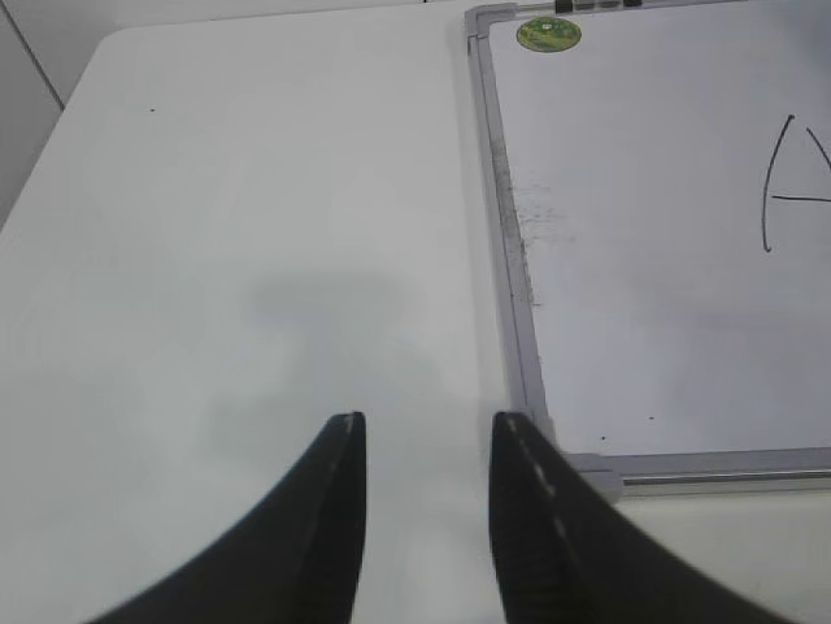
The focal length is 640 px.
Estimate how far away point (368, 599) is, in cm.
29.3
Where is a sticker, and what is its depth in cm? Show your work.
Pixel: (543, 33)
Edges: (517, 35), (581, 35)
Apparent size = 581 − 517 = 64 px
Real size ≈ 5.4 cm
Distance = focal length × real size ÷ apparent size = 640 × 5.4 ÷ 64 = 54.0 cm
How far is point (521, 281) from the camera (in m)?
0.39
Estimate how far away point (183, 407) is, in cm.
36.5
